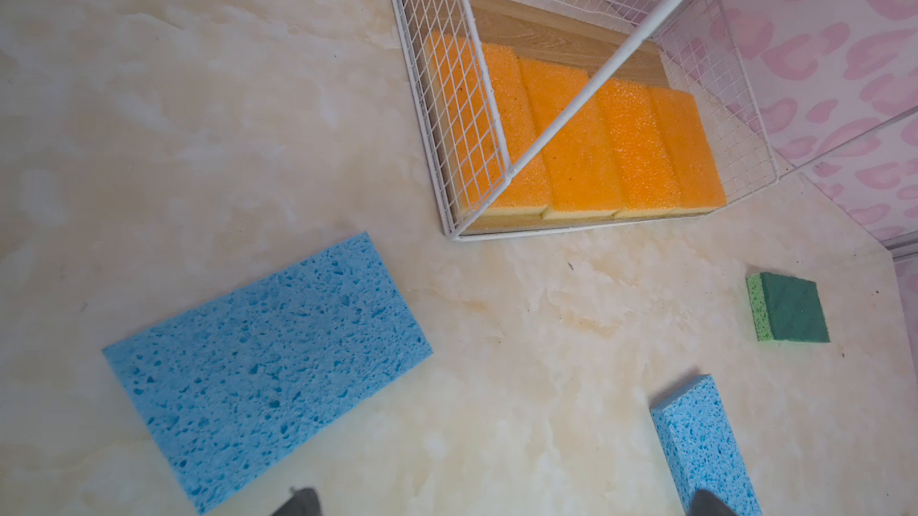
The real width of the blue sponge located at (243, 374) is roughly 7 centimetres.
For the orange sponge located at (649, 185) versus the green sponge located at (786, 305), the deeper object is the green sponge.
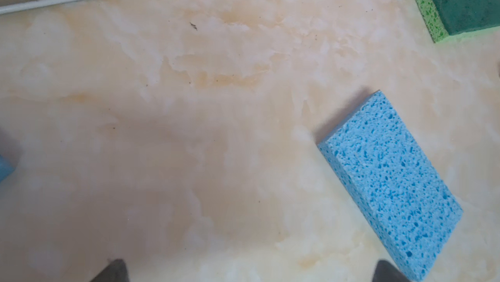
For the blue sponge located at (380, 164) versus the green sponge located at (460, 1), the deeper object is the green sponge.
